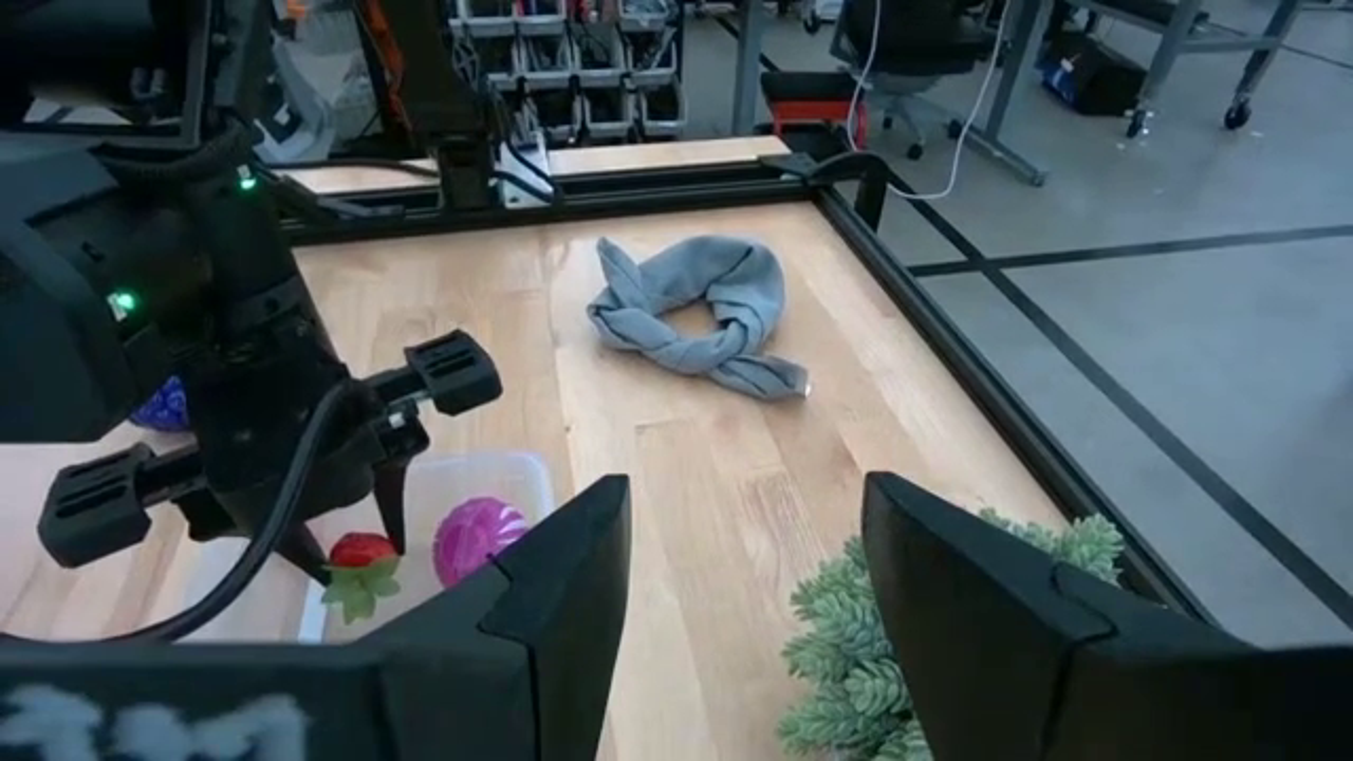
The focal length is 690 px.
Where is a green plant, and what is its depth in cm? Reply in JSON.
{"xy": [853, 719], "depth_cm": 23.8}
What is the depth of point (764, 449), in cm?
47.0
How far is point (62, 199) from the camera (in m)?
0.18
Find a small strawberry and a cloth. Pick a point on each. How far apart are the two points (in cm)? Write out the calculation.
Small strawberry: pixel (364, 561), depth ~ 33.3 cm
Cloth: pixel (715, 267), depth ~ 58.1 cm
Difference in the image plane ~ 26.1 cm
Depth difference = 58.1 - 33.3 = 24.8 cm
Distance = sqrt(difference in the image plane**2 + depth difference**2) = sqrt(26.1**2 + 24.8**2) = 36.0 cm
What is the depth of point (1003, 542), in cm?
7.9
